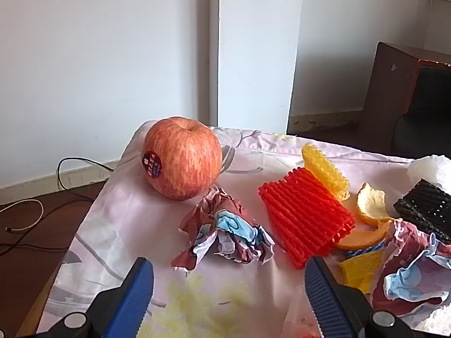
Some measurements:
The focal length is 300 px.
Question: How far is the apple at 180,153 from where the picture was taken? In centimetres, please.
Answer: 27 cm

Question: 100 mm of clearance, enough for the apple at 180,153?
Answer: Yes

